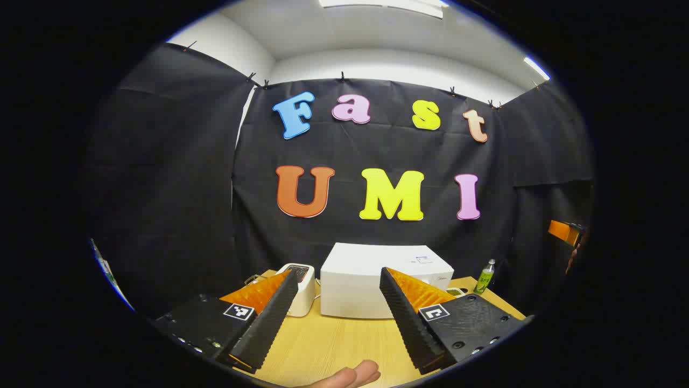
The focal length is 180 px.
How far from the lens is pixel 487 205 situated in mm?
747

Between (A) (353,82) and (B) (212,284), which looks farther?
(A) (353,82)

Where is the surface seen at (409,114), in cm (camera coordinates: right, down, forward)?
(38.9, -54.4, 84.2)

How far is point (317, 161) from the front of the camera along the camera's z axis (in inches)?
33.31

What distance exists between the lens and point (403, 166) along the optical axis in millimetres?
832

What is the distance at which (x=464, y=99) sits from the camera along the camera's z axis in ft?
2.69

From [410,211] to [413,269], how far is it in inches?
17.25

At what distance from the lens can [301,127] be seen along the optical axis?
2.806ft

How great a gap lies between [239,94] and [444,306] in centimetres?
122.2

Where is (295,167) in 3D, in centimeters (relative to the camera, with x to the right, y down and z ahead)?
(-24.3, -16.8, 84.1)

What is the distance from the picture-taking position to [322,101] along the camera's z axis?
860 mm

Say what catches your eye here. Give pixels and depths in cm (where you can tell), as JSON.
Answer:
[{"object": "counter", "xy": [323, 345]}, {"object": "small white appliance", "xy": [301, 288]}, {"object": "green bottle", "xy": [485, 276]}, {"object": "white microwave oven", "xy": [371, 279], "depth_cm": 40.0}]

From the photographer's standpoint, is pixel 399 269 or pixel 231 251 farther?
pixel 231 251

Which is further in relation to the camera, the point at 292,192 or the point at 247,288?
the point at 292,192

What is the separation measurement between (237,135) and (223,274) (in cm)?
90.8

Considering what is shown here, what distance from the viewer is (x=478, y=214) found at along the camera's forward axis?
0.76 metres

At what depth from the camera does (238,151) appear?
0.83 meters

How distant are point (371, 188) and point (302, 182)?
13.41 inches
